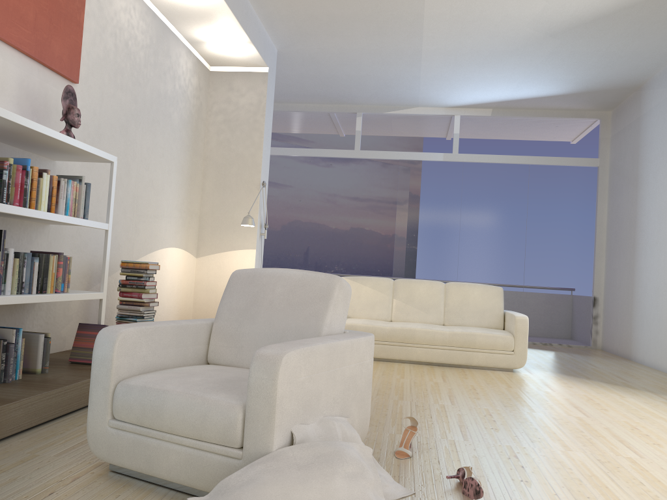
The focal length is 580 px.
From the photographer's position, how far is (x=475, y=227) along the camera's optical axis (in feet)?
29.3

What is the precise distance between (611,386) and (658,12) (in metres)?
3.61

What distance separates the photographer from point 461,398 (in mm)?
4235

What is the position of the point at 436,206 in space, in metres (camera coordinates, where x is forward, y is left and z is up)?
(9.03, -1.61, 0.69)

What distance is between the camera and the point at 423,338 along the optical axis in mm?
5819

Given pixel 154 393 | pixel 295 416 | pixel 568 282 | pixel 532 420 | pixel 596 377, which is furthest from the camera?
pixel 568 282

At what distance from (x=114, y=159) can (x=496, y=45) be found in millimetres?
4622

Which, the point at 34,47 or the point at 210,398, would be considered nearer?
the point at 210,398

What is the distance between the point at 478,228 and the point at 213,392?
735 cm

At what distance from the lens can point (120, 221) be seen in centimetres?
496

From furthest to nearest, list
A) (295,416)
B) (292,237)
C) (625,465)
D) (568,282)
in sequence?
(292,237) → (568,282) → (625,465) → (295,416)

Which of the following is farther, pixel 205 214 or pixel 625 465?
pixel 205 214

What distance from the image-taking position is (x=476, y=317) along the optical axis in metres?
6.31

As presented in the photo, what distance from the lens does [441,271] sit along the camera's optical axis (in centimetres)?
896

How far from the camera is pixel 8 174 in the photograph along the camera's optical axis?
9.87 ft

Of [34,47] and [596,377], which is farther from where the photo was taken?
[596,377]

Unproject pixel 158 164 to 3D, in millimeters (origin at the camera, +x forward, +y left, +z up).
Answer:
(5641, 1708, 836)

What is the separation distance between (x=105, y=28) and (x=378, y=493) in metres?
4.12

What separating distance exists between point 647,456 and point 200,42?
549cm

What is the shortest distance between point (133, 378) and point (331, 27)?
201 inches

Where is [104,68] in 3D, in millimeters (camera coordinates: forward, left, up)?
(4579, 1815, 1443)

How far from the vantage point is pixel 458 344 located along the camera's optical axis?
228 inches

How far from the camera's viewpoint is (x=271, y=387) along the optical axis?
1.97 m
